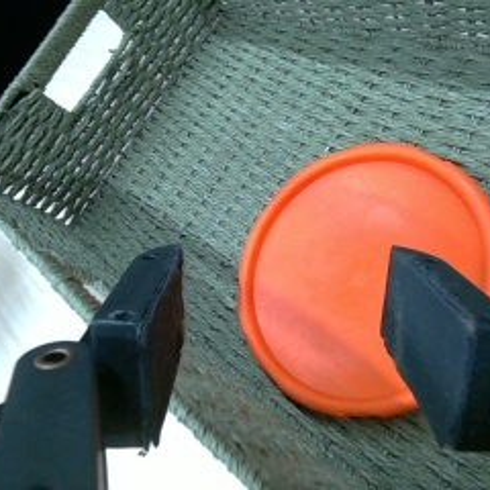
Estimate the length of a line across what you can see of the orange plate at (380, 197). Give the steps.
True size: about 14.8 cm
Opposite edges: (277, 383), (455, 168)
Size in the image = sqrt((455 - 277)^2 + (383 - 168)^2) = 279 px
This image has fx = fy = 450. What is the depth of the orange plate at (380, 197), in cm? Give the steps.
Depth = focal length * true size / size in the image = 450 * 14.8 / 279 = 23.9 cm
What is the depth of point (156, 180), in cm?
37.9
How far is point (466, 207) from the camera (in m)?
0.224
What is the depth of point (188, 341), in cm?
29.6
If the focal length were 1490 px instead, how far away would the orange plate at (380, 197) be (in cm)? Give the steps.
Depth = focal length * true size / size in the image = 1490 * 14.8 / 279 = 79.0 cm
